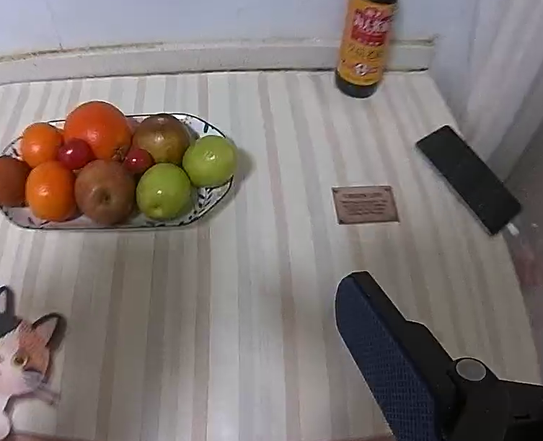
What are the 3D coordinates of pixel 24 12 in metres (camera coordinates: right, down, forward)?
(-0.317, -0.270, 0.472)

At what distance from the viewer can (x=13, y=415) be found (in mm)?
338

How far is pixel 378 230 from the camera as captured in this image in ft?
1.60

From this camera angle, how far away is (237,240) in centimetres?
46.6

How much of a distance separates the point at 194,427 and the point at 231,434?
0.109 ft

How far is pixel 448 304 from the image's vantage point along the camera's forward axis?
1.476 feet

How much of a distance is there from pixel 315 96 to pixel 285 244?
0.752 feet

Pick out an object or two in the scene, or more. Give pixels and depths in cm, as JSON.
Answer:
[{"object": "small brown card", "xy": [364, 205], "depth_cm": 50.4}, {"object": "bottle", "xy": [370, 16], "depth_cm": 48.5}]

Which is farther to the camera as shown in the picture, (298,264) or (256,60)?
(256,60)

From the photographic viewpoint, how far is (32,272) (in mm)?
416

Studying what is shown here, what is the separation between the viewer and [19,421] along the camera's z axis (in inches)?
13.27

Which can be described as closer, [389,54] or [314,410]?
[314,410]

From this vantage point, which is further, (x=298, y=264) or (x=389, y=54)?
(x=389, y=54)

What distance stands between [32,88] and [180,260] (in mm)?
353

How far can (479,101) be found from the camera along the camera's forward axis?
0.57m

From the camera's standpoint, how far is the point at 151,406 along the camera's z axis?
367 mm

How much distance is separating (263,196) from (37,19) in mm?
377

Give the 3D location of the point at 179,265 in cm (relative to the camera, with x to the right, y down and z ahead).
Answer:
(-9.2, 4.6, 44.4)
